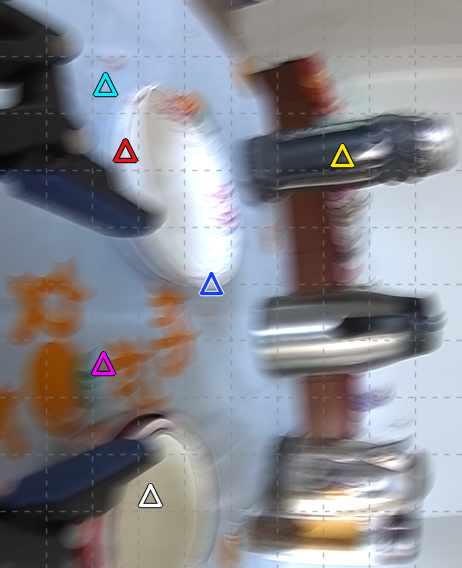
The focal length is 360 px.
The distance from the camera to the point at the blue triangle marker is twenty-seven centimetres.
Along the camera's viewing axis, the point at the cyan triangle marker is twenty-six centimetres out.
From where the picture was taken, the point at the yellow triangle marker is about forty-nine centimetres away.
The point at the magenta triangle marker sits twenty-three centimetres from the camera.
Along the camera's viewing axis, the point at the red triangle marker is twenty-one centimetres out.
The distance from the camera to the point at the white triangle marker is eighteen centimetres.
